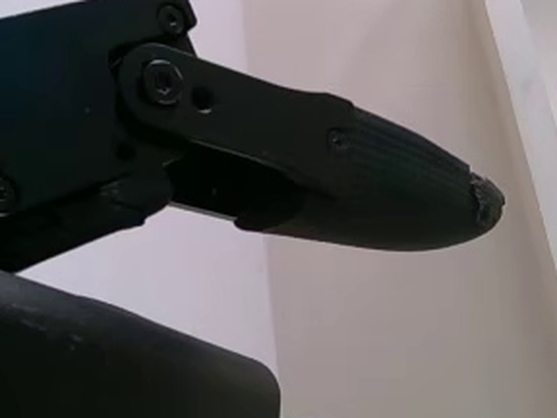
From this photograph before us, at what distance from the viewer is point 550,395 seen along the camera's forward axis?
0.535 m

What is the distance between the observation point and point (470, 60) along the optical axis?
655 millimetres

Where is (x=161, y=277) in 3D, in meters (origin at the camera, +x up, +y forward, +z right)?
(-0.044, 0.485, -0.075)

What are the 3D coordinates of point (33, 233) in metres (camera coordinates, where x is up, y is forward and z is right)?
(-0.003, 0.084, -0.028)

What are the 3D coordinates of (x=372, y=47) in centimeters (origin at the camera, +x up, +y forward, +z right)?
(15.0, 71.0, 8.6)

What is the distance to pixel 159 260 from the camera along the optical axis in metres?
0.486

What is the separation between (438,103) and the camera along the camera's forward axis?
0.665 m

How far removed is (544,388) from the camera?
539mm

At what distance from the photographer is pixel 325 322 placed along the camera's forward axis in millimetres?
627

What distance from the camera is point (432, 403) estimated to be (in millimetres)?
575

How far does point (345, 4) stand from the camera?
737mm

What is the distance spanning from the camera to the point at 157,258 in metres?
0.484
